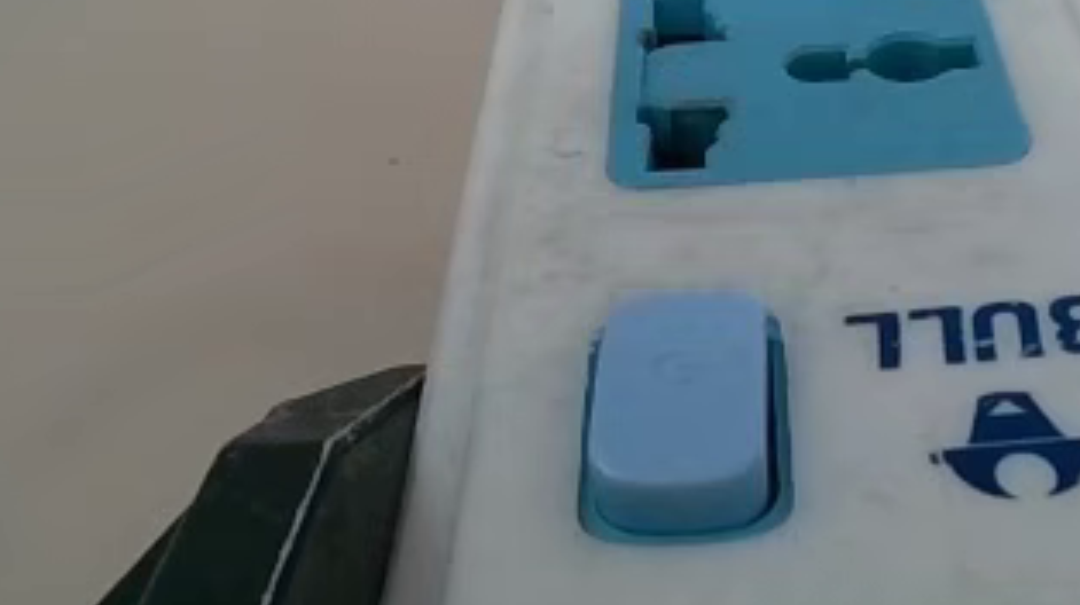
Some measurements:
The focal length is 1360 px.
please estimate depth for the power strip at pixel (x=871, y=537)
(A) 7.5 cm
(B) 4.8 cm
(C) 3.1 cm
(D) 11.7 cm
A
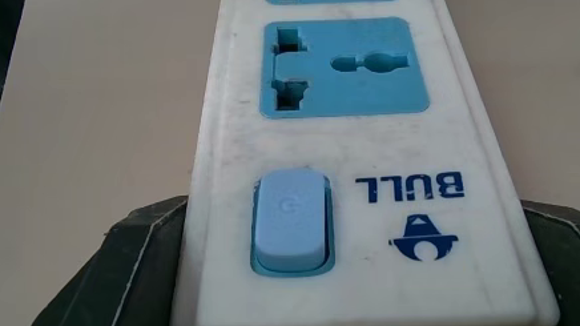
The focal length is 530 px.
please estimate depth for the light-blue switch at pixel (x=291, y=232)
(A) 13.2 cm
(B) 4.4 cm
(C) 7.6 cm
C
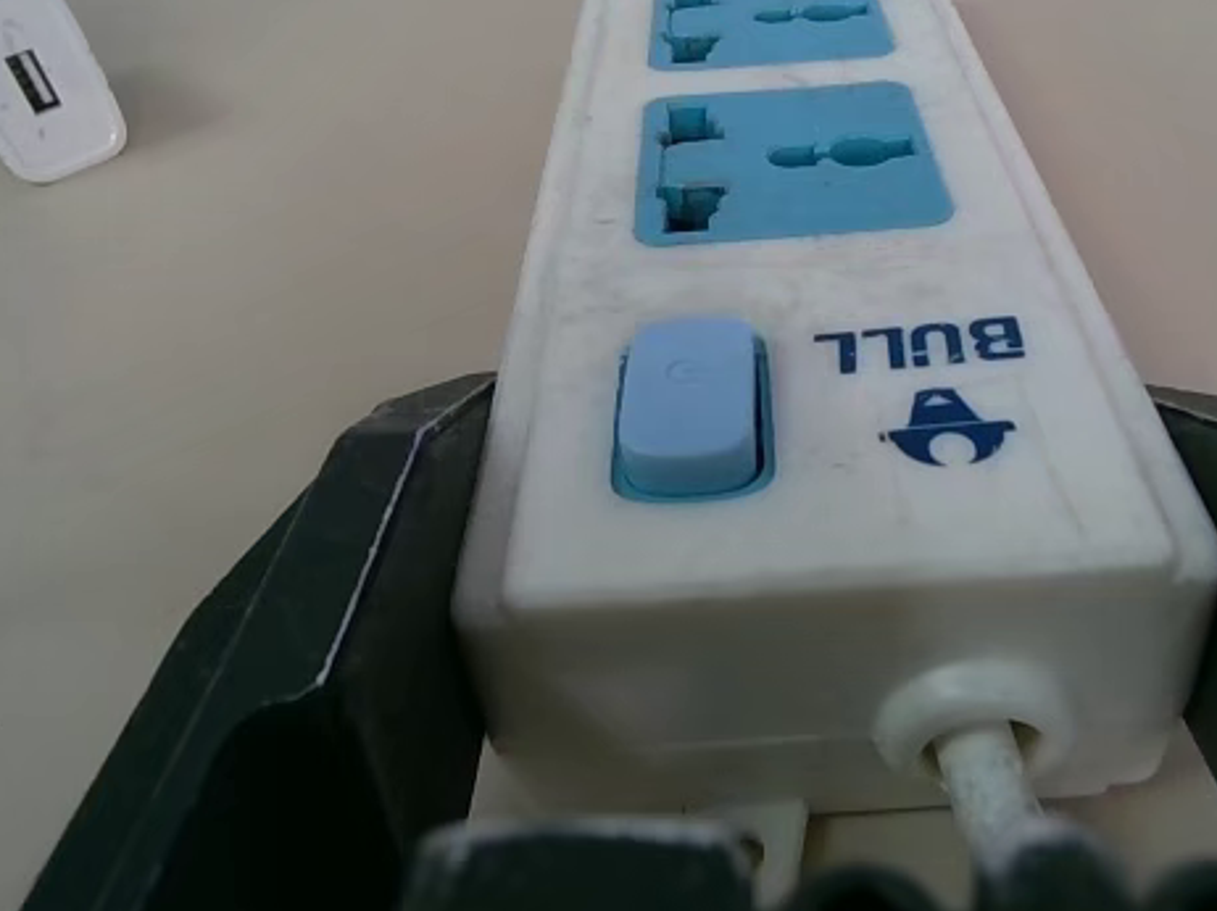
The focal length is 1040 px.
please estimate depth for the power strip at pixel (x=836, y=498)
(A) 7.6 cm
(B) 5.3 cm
A
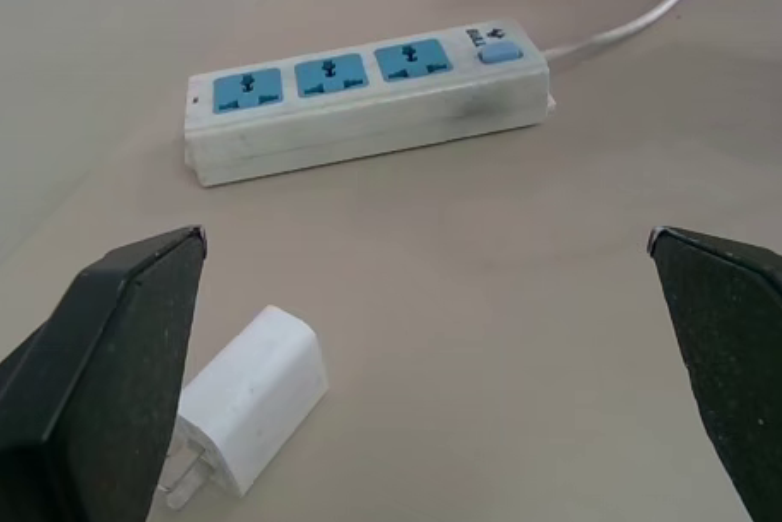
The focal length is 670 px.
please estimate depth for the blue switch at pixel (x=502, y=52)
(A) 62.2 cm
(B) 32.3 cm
B
